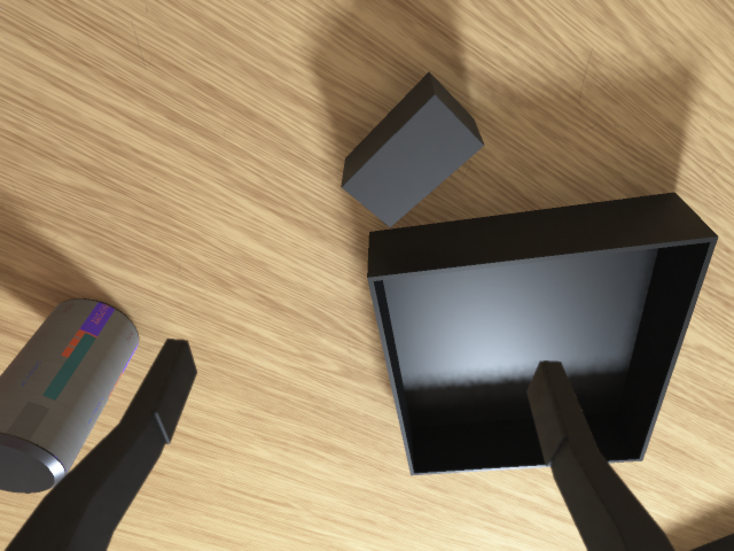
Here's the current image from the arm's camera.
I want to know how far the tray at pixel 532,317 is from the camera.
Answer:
approximately 35.8 cm
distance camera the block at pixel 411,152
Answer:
approximately 24.3 cm
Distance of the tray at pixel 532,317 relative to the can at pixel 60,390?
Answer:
approximately 32.7 cm
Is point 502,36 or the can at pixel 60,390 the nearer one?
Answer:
point 502,36
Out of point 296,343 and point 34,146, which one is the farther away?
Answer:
point 296,343
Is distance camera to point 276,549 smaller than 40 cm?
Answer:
no
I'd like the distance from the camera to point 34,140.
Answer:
approximately 28.5 cm
